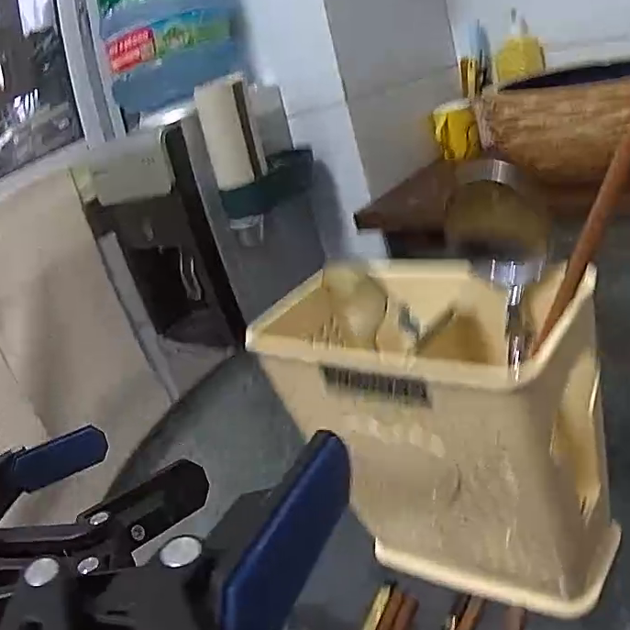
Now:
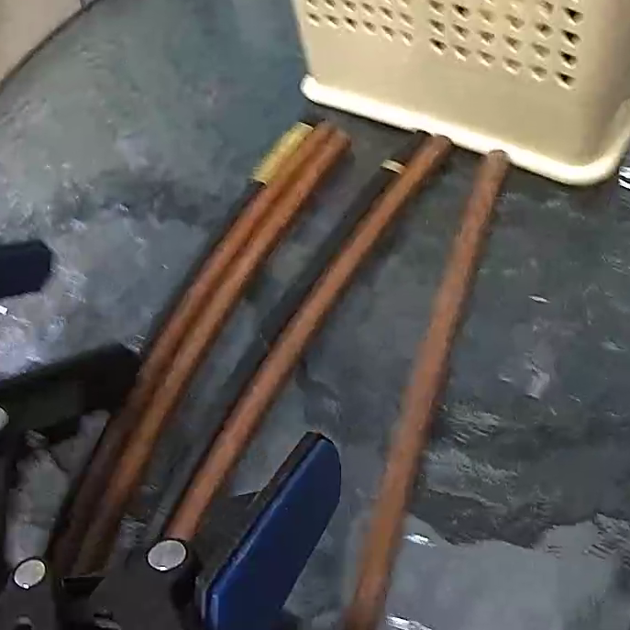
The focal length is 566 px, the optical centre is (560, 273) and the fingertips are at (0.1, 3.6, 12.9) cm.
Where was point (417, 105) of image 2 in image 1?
[455, 570]
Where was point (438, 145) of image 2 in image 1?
[477, 601]
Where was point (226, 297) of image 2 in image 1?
out of view
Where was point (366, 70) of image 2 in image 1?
[414, 549]
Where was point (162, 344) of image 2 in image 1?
out of view
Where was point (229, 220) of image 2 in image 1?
out of view
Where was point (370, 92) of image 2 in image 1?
[421, 558]
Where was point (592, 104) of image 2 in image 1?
[569, 570]
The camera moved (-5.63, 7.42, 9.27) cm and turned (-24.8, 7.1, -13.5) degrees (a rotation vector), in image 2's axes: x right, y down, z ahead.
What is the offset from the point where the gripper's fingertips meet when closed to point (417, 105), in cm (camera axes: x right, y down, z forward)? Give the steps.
Match in image 1: (455, 570)
Lens distortion: too large to triangulate
Depth ≈ 19.2 cm
Right of the camera ≈ -5.1 cm
Down from the camera ≈ -6.0 cm
Offset = (right, down, depth) - fingertips = (-5.1, -6.0, 19.2) - (0.1, 3.6, 12.9) = (-5.2, -9.6, 6.3) cm
Between the fingers? no
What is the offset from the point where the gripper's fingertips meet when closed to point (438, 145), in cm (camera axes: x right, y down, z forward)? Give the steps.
Match in image 1: (477, 601)
Lens distortion: too large to triangulate
Depth ≈ 18.6 cm
Right of the camera ≈ -4.1 cm
Down from the camera ≈ -4.4 cm
Offset = (right, down, depth) - fingertips = (-4.1, -4.4, 18.6) - (0.1, 3.6, 12.9) = (-4.2, -8.0, 5.7) cm
Between the fingers? no
